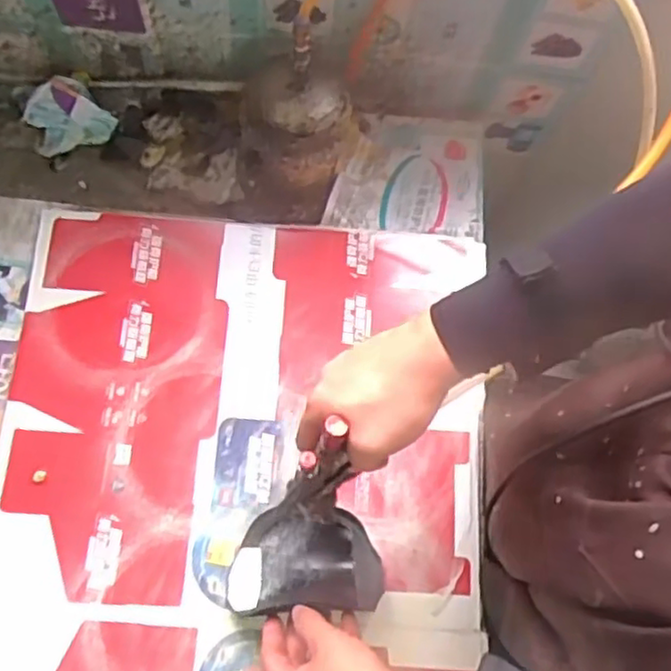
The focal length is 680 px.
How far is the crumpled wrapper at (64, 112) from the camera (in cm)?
75.0
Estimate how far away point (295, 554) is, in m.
0.594
